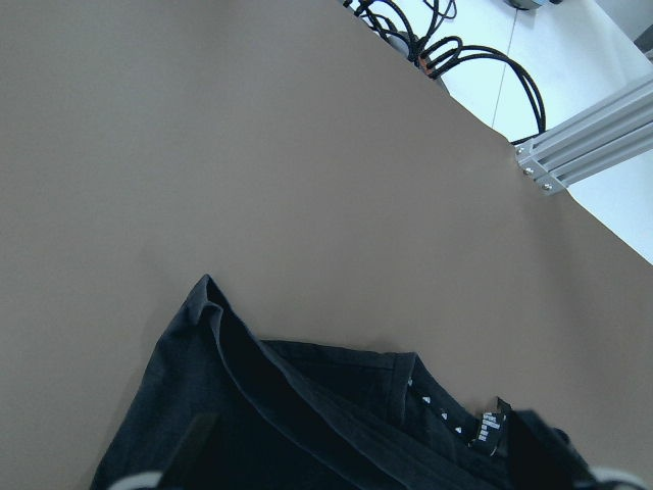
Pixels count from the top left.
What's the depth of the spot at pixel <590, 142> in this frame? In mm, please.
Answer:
552
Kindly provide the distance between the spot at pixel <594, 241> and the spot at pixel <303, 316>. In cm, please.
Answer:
45.6
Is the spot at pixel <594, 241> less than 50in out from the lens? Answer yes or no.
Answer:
Yes.
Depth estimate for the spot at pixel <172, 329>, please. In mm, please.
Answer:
318
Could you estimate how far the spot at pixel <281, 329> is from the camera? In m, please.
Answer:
0.361
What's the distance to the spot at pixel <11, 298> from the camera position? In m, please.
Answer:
0.285
